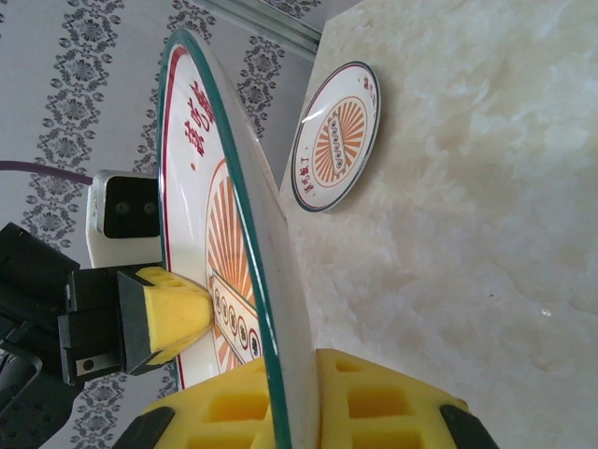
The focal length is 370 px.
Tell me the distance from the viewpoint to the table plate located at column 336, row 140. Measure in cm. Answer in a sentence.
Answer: Looking through the camera, the table plate located at column 336, row 140 is about 51.2 cm away.
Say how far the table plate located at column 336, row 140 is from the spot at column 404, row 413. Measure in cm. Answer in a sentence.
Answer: The actual distance between the table plate located at column 336, row 140 and the spot at column 404, row 413 is close to 47.5 cm.
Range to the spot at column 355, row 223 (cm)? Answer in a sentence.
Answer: The depth of the spot at column 355, row 223 is 43.4 cm.
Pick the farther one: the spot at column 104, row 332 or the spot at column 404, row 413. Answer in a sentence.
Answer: Ranking the spot at column 104, row 332 and the spot at column 404, row 413 by depth, the farther comes out as the spot at column 104, row 332.
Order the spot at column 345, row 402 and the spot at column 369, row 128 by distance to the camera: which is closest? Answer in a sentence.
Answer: From the camera's viewpoint, the closer of the spot at column 345, row 402 and the spot at column 369, row 128 is the spot at column 345, row 402.
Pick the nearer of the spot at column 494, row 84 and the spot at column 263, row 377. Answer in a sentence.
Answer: Of the two, the spot at column 494, row 84 and the spot at column 263, row 377, the one nearest the camera is the spot at column 263, row 377.
